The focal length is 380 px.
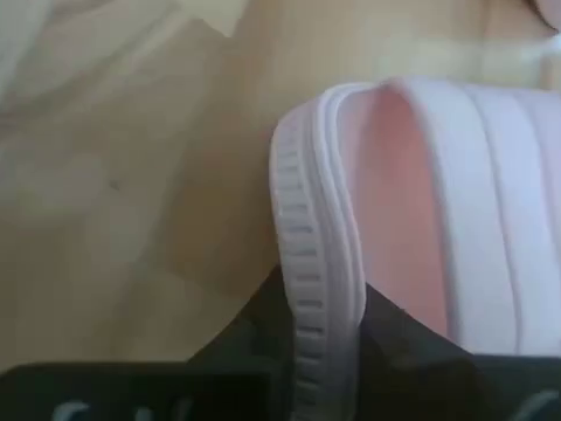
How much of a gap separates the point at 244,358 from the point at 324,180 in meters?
0.044

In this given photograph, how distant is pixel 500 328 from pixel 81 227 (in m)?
0.122

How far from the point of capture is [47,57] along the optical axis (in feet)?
0.316

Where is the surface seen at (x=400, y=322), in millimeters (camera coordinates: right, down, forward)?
(22, 21, 71)

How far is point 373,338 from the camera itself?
0.217ft

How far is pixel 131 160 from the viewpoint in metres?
0.107

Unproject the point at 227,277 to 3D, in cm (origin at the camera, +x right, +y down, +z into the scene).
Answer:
(-1.7, 2.1, 12.0)

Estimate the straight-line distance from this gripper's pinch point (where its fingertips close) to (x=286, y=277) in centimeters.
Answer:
2.7

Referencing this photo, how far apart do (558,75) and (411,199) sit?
0.835ft

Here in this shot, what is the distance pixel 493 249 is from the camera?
11.4 centimetres

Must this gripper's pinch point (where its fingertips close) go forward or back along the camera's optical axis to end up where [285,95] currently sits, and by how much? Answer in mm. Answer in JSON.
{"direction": "forward", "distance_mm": 30}

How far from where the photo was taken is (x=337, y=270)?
8.0cm

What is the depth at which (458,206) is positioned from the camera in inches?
4.33

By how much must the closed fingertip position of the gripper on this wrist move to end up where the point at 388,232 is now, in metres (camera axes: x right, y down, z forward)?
(0.027, -0.012, 0.014)

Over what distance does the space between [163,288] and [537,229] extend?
0.398ft

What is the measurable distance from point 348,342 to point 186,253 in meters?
0.058

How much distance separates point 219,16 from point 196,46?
0.015m

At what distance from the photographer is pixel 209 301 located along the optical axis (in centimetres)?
11.7

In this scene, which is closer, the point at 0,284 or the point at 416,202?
the point at 0,284

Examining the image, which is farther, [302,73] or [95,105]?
[302,73]

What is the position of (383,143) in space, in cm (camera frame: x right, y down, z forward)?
(3.3, -2.1, 12.2)

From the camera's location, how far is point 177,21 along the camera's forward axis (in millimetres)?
117

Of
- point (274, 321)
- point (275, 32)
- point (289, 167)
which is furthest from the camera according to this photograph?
point (275, 32)

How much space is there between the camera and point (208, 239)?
118 mm

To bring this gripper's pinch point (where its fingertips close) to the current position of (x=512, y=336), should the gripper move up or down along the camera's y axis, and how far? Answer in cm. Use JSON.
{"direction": "down", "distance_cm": 1.8}

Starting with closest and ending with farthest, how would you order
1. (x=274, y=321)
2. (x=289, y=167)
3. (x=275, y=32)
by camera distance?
(x=274, y=321), (x=289, y=167), (x=275, y=32)
